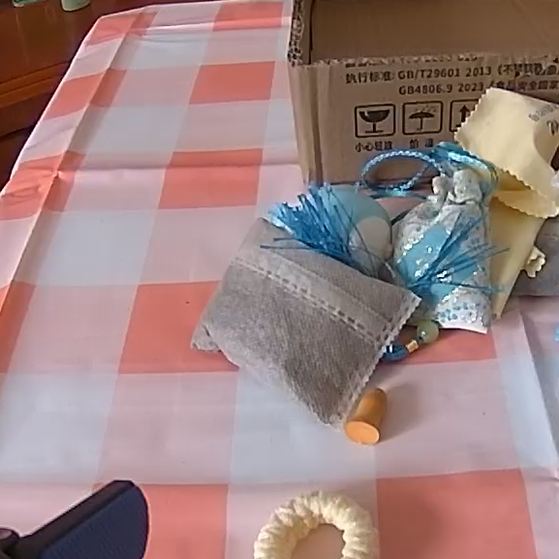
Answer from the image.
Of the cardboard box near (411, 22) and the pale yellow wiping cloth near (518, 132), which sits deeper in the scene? cardboard box
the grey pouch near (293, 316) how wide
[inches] 3.1
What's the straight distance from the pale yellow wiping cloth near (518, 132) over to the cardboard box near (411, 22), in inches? 8.9
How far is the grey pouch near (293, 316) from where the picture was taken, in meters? 0.298
